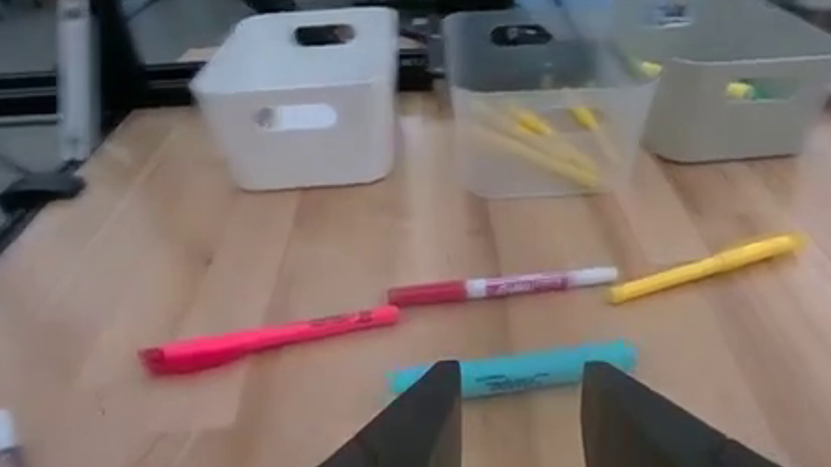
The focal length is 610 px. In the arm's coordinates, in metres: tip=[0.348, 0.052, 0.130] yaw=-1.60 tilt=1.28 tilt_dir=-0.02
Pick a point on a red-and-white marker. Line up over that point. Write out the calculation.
Red-and-white marker: at (484, 288)
Going straight down, the gripper lands: below the image
Gap right in the image ~ -0.007 m
Gap up in the image ~ 0.199 m
Image right, in the arm's axes = (cos(yaw), sin(yaw)) = (cos(-1.60), sin(-1.60)) = (-0.029, -1.000)
Image up, in the arm's axes = (-sin(yaw), cos(yaw)) = (1.000, -0.029)
Move = gap right * image right + gap up * image up = -0.007 * (-0.029, -1.000) + 0.199 * (1.000, -0.029) = (0.199, 0.001) m
New position = tip + move = (0.348, 0.052) + (0.199, 0.001) = (0.547, 0.053) m
Length of the move = sqrt(0.199**2 + 0.001**2) = 0.199 m
Lined up before the move (within 0.02 m)? 0.199 >= 0.02, so no
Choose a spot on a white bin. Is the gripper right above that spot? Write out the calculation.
White bin: at (297, 101)
Going straight down, the gripper lands: below the image
Gap right in the image ~ -0.129 m
Gap up in the image ~ 0.324 m
Image right, in the arm's axes = (cos(yaw), sin(yaw)) = (cos(-1.60), sin(-1.60)) = (-0.029, -1.000)
Image up, in the arm's axes = (-sin(yaw), cos(yaw)) = (1.000, -0.029)
Move = gap right * image right + gap up * image up = -0.129 * (-0.029, -1.000) + 0.324 * (1.000, -0.029) = (0.328, 0.120) m
New position = tip + move = (0.348, 0.052) + (0.328, 0.120) = (0.676, 0.172) m
Length of the move = sqrt(0.328**2 + 0.120**2) = 0.349 m
Lined up (within 0.02 m)? 0.349 >= 0.02, so no
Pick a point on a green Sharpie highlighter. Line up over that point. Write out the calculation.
Green Sharpie highlighter: at (531, 370)
Going straight down, the gripper lands: below the image
Gap right in the image ~ 0.014 m
Gap up in the image ~ 0.130 m
Image right, in the arm's axes = (cos(yaw), sin(yaw)) = (cos(-1.60), sin(-1.60)) = (-0.029, -1.000)
Image up, in the arm's axes = (-sin(yaw), cos(yaw)) = (1.000, -0.029)
Move = gap right * image right + gap up * image up = 0.014 * (-0.029, -1.000) + 0.130 * (1.000, -0.029) = (0.130, -0.018) m
New position = tip + move = (0.348, 0.052) + (0.130, -0.018) = (0.478, 0.034) m
Length of the move = sqrt(0.130**2 + (-0.018)**2) = 0.131 m
Lined up before the move (within 0.02 m)? 0.131 >= 0.02, so no
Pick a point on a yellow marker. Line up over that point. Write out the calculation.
Yellow marker: at (787, 243)
Going straight down, the gripper lands: below the image
Gap right in the image ~ 0.179 m
Gap up in the image ~ 0.234 m
Image right, in the arm's axes = (cos(yaw), sin(yaw)) = (cos(-1.60), sin(-1.60)) = (-0.029, -1.000)
Image up, in the arm's axes = (-sin(yaw), cos(yaw)) = (1.000, -0.029)
Move = gap right * image right + gap up * image up = 0.179 * (-0.029, -1.000) + 0.234 * (1.000, -0.029) = (0.229, -0.186) m
New position = tip + move = (0.348, 0.052) + (0.229, -0.186) = (0.577, -0.134) m
Length of the move = sqrt(0.229**2 + (-0.186)**2) = 0.295 m
Lined up before the move (within 0.02 m)? 0.295 >= 0.02, so no
